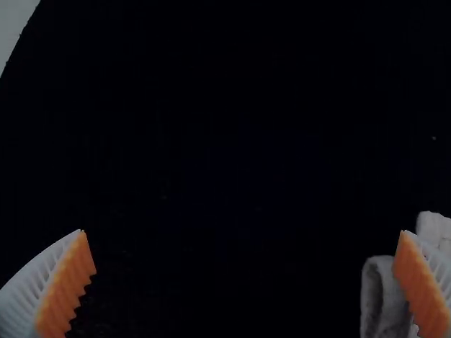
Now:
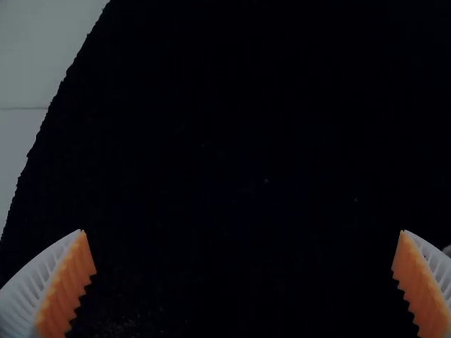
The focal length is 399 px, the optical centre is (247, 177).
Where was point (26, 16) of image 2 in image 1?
out of view
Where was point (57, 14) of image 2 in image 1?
out of view
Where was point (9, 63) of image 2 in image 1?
out of view
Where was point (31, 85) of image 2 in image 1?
out of view
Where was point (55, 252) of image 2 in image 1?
on the gripper
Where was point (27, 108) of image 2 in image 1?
out of view
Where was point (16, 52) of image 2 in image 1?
out of view
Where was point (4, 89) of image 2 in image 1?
out of view
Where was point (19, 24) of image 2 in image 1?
out of view
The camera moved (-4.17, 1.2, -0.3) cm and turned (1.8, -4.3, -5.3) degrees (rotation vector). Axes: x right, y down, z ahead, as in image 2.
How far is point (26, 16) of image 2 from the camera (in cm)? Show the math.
In image 1: out of view, so can't triangulate
Estimated depth ≈ 33.4 cm
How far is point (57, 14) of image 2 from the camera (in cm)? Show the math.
In image 1: out of view, so can't triangulate
Estimated depth ≈ 32.9 cm
